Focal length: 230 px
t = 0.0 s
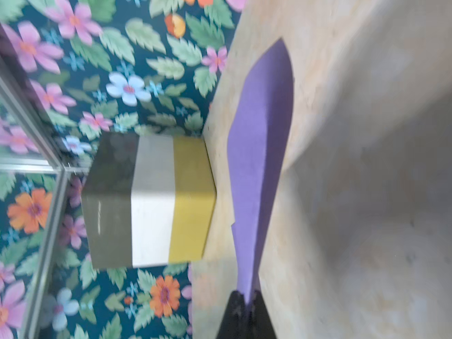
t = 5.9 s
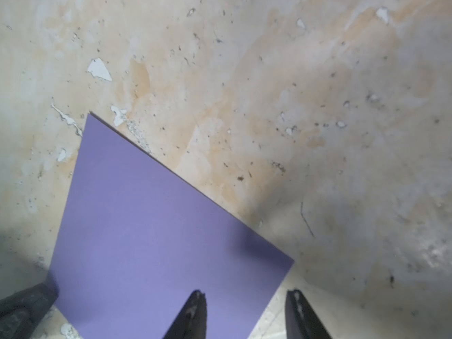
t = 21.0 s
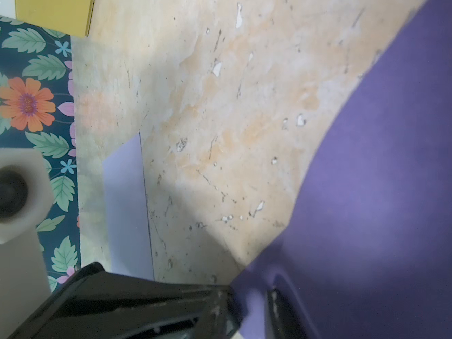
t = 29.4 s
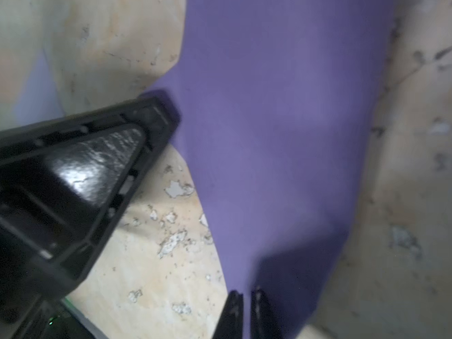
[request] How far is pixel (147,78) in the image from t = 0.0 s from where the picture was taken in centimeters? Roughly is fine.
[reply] Approximately 48 centimeters
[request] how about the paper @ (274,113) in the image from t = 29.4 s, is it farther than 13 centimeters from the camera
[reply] No
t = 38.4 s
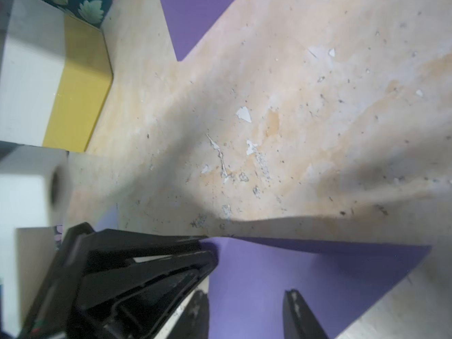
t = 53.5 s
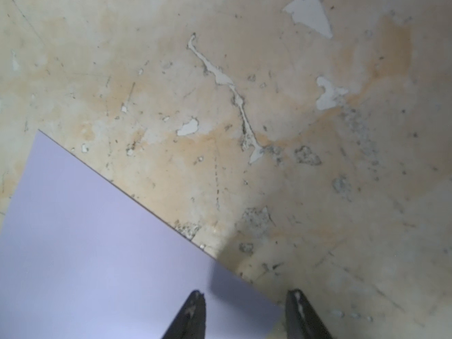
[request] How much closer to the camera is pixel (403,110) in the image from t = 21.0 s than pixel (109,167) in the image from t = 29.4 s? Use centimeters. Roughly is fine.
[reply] 5 centimeters
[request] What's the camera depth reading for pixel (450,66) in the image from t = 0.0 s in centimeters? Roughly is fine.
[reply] Approximately 9 centimeters
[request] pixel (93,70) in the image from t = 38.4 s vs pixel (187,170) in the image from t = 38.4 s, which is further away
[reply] Pixel (93,70) in the image from t = 38.4 s
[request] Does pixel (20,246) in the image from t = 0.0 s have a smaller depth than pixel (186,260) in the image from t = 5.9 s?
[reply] No
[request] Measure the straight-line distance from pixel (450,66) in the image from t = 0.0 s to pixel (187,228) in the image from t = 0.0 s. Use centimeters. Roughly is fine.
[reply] Approximately 42 centimeters
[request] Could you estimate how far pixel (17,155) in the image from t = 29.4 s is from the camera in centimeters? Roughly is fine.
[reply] Approximately 9 centimeters
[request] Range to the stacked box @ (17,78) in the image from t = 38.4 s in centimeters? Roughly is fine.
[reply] Approximately 40 centimeters
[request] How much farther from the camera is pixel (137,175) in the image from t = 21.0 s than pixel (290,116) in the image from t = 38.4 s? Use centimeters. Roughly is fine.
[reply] 4 centimeters
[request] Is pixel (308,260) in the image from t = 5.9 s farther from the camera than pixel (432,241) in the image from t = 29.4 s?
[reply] Yes
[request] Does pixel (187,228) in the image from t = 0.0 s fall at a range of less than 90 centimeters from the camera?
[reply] Yes
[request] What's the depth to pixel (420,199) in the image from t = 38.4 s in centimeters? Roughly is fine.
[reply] Approximately 10 centimeters
